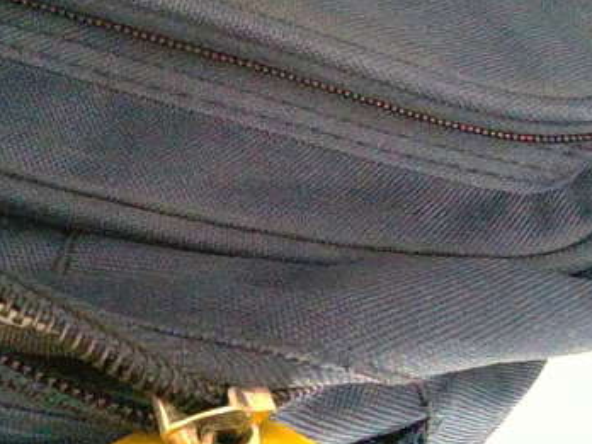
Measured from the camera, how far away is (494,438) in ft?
0.837

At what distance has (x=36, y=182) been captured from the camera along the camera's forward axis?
3.70 inches

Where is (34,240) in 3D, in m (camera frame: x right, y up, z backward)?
(-0.039, -0.003, -0.097)

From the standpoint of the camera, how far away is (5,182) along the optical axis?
0.093 metres

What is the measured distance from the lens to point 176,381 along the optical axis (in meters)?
0.083

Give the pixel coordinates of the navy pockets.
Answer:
(182, 148)

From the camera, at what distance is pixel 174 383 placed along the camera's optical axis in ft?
0.270

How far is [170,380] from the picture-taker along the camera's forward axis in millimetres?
82

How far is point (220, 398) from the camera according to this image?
8.5 cm

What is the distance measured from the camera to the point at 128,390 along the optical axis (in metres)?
0.086
